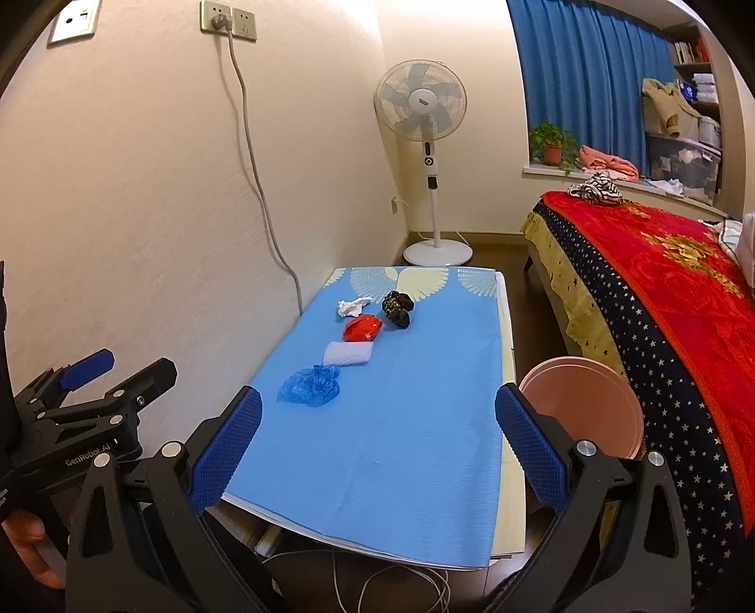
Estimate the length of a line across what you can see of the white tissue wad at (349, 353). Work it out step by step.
Real size ~ 9.1 cm
Endpoints: (324, 353), (371, 353)
Apparent size = 371 - 324 = 47 px
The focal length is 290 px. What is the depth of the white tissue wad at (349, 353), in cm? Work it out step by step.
Depth = focal length * real size / apparent size = 290 * 9.1 / 47 = 56.1 cm
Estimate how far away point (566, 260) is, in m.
0.733
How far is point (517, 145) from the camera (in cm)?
133.0
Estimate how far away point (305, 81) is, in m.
0.585
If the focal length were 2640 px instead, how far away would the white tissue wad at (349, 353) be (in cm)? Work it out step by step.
Depth = focal length * real size / apparent size = 2640 * 9.1 / 47 = 511.1 cm
